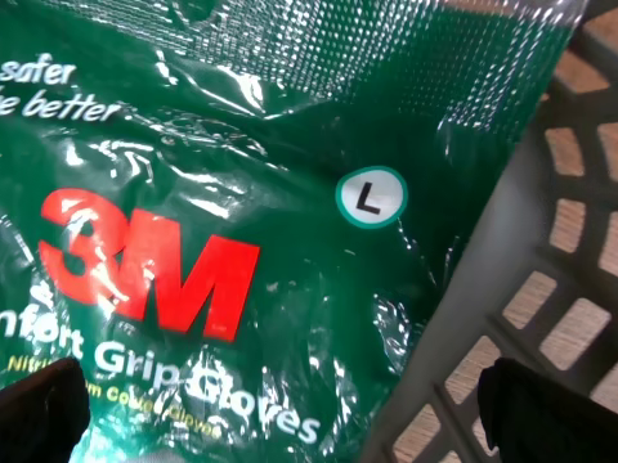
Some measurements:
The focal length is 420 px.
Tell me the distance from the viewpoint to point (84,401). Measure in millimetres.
approx. 92 millimetres
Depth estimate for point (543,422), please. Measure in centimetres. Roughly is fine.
approx. 8 centimetres
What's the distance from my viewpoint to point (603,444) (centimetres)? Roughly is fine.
approx. 6 centimetres
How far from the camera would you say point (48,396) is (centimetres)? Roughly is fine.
approx. 8 centimetres
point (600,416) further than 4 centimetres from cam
yes
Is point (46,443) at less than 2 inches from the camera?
no
